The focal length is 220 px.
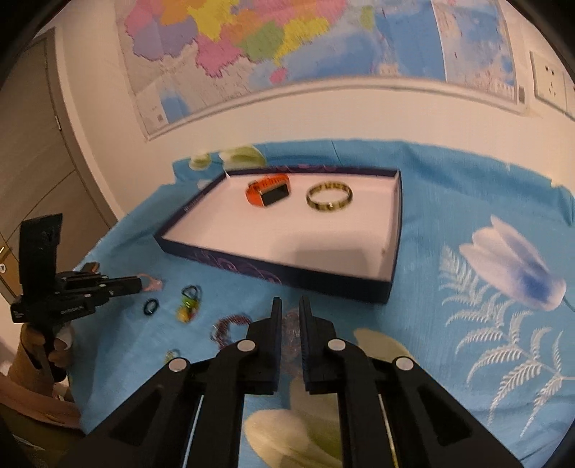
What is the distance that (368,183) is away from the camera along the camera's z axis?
0.918 ft

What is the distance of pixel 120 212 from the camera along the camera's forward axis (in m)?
1.070

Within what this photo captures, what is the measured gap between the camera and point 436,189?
0.253 meters

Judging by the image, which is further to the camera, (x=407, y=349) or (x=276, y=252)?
(x=276, y=252)

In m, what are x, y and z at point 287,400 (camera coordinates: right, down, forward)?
(-0.001, 0.103, 0.125)

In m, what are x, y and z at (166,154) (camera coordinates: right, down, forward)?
(-0.379, -0.292, 0.560)

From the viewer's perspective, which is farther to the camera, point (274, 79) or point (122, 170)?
point (122, 170)

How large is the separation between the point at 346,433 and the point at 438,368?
11.7 cm

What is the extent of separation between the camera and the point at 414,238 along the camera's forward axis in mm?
204

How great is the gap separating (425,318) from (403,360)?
0.101 metres

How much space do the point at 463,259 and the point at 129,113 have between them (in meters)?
0.903

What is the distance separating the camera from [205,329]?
0.593ft

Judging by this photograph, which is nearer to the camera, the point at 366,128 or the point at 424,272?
the point at 424,272

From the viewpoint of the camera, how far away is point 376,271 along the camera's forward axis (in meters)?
0.187

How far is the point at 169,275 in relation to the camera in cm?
24.6

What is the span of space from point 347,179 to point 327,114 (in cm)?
13.6

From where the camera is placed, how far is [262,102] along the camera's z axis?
1.145 feet
